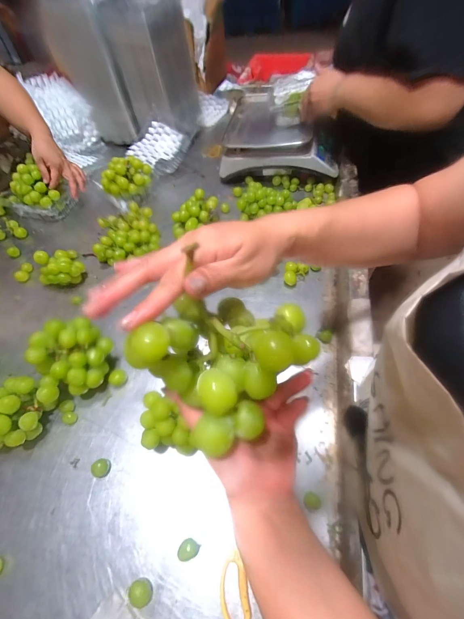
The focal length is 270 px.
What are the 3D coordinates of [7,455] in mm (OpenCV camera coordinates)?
(-360, 233, 439)

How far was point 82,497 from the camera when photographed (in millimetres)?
402

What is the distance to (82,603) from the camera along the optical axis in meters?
0.340

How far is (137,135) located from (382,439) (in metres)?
1.014

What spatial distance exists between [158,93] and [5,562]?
0.954m

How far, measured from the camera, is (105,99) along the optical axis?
0.858m

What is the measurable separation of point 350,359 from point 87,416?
1.452ft

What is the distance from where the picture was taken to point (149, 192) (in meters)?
0.844

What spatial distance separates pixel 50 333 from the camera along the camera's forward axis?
446mm

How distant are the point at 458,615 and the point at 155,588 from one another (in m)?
0.363

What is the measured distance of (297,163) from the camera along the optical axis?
73.4cm

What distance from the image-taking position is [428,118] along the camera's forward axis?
18.25 inches

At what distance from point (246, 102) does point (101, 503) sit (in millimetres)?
1058

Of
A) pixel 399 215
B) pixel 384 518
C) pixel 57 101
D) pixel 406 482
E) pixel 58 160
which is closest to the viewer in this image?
pixel 406 482

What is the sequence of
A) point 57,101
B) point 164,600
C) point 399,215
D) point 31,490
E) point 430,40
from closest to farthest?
point 399,215 → point 164,600 → point 31,490 → point 430,40 → point 57,101

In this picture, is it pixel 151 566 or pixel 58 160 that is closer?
pixel 151 566

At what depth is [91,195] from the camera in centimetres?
81.8

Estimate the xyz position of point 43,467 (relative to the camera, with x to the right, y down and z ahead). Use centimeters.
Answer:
(-29.3, 24.5, 42.6)

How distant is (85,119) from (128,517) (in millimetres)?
1169

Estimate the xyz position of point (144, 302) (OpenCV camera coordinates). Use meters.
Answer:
(-0.054, -0.004, 0.169)

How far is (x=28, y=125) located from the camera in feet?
2.253

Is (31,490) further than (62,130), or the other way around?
(62,130)

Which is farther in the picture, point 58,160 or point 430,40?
point 58,160
